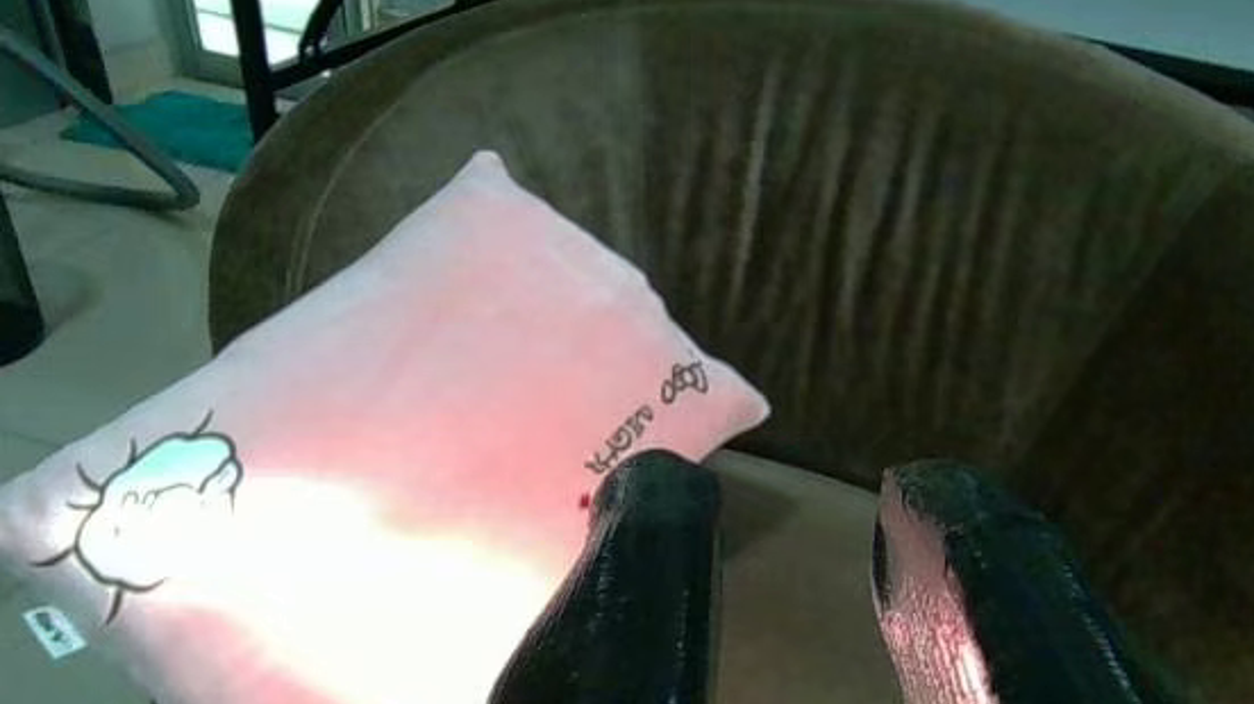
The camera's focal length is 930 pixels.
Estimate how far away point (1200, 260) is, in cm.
64.1
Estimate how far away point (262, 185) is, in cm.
62.7
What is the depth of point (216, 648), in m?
0.44
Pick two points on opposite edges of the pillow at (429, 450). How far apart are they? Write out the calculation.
Actual span: about 36.0 cm
Edges: (160, 703), (629, 263)
Span in pixels = sqrt((629 - 160)^2 + (703 - 263)^2) = 643 px
